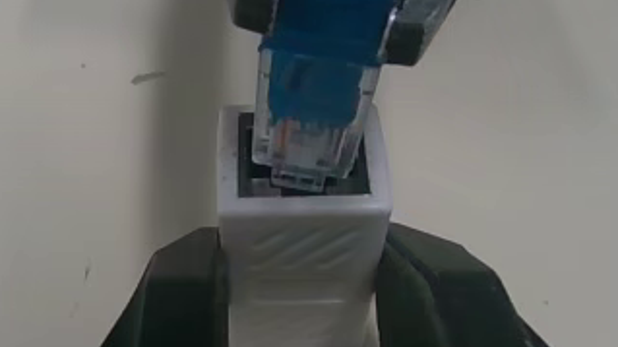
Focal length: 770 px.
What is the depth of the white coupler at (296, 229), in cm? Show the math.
True size ≈ 2.0 cm
Edges: (217, 229), (388, 229)
Size in pixels = 388 - 217 = 171 px
Distance = focal length × true size / size in pixels = 770 × 2.0 / 171 = 9.0 cm
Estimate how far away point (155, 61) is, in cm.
15.2
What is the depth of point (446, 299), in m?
0.076
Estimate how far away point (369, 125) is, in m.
0.091
